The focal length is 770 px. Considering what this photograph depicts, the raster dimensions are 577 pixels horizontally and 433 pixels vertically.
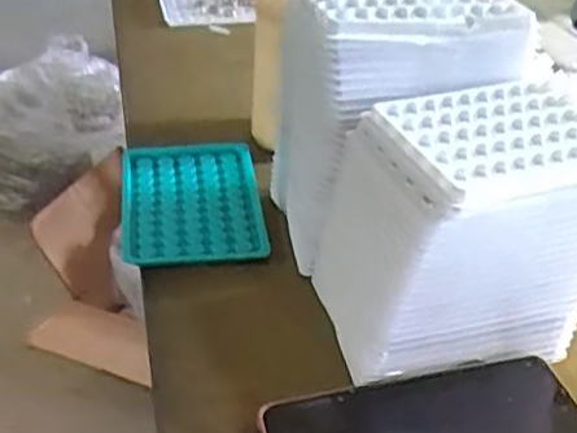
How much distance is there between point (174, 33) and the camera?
0.755 meters

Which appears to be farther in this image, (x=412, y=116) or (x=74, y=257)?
(x=74, y=257)

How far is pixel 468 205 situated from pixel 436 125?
0.061 meters

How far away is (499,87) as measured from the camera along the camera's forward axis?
1.430ft

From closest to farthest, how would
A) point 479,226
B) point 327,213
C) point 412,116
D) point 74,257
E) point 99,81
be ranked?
point 479,226 < point 412,116 < point 327,213 < point 74,257 < point 99,81

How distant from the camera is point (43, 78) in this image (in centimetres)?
157.2

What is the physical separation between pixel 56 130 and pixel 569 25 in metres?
1.025

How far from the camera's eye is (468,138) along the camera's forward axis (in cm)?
39.2

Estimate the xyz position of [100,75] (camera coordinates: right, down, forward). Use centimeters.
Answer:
(-39.0, -29.2, 157.3)

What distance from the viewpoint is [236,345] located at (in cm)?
43.7

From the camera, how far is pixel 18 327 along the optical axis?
4.054ft

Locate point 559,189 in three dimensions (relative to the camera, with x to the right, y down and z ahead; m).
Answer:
(0.132, -0.013, 0.378)

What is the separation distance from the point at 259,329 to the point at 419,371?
94 millimetres

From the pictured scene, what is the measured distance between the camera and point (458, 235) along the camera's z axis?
36.3 cm

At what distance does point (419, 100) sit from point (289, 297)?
0.143 meters

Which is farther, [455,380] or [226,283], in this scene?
[226,283]

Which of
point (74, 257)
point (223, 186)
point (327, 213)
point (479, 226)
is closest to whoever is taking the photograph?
point (479, 226)

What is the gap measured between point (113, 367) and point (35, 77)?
2.589ft

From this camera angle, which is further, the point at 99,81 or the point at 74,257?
the point at 99,81

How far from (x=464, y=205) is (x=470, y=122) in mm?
70

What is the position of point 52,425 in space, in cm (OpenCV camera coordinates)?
(-36.5, 32.3, 117.5)

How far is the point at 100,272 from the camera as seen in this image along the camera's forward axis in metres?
1.209

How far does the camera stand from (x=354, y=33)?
0.405m
